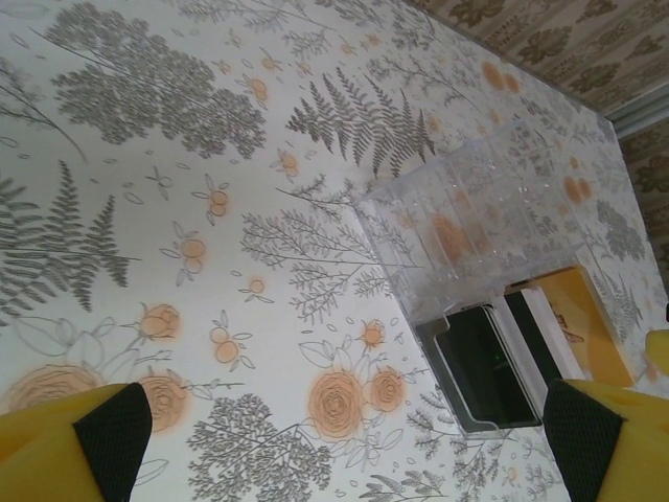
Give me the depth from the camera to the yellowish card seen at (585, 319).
27 cm
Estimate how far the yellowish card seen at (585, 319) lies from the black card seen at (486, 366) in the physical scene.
7 cm
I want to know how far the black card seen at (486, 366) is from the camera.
28 cm
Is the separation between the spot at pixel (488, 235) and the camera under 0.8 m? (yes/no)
yes
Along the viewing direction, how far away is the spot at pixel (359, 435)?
26 cm
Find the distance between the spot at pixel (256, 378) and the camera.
23 cm
